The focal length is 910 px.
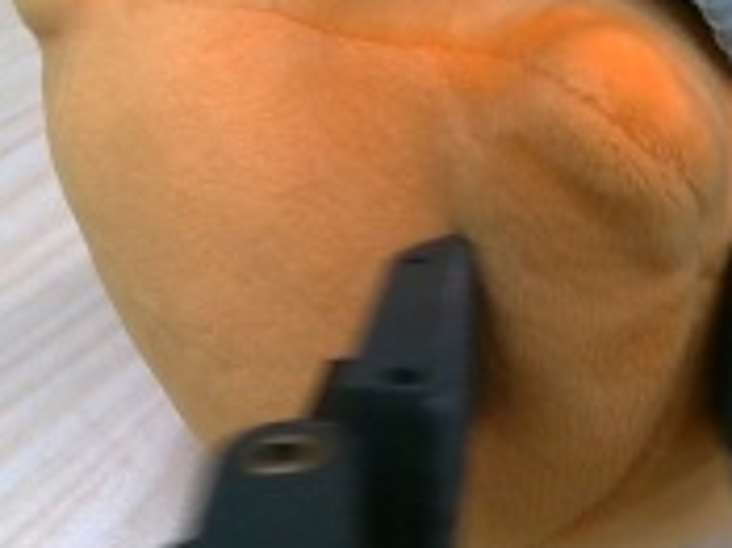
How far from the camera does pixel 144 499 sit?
0.600ft

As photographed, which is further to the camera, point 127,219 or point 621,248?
point 127,219

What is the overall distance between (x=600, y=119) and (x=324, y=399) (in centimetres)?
3.7

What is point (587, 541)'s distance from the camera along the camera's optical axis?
0.11 metres

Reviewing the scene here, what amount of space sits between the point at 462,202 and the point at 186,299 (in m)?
0.05

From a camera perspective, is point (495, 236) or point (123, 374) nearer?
point (495, 236)

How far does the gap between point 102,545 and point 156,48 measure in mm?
97

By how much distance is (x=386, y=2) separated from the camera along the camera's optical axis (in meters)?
0.10

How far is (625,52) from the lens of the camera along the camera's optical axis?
85mm

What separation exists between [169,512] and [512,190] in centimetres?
11.6

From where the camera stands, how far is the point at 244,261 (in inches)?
4.66

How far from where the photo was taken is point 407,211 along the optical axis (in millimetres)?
103

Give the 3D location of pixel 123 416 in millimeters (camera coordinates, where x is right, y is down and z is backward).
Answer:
(-48, 29, -196)

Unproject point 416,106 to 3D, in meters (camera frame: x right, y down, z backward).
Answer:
(0.006, -0.018, -0.099)

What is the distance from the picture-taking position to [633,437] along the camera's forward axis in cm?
9.6

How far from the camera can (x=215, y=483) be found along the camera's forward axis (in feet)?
0.23

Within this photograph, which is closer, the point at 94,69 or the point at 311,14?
the point at 311,14
